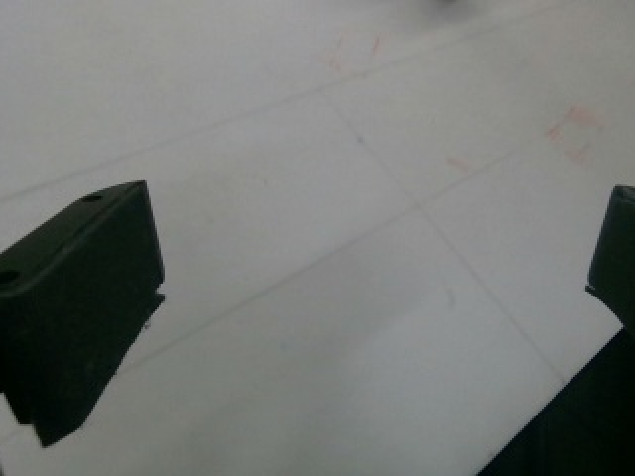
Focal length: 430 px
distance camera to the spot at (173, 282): 185 mm.
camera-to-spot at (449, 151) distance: 244 mm.
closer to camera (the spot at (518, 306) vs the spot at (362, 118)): The spot at (518, 306).
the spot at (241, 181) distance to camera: 214 mm.
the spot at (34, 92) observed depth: 222 mm.
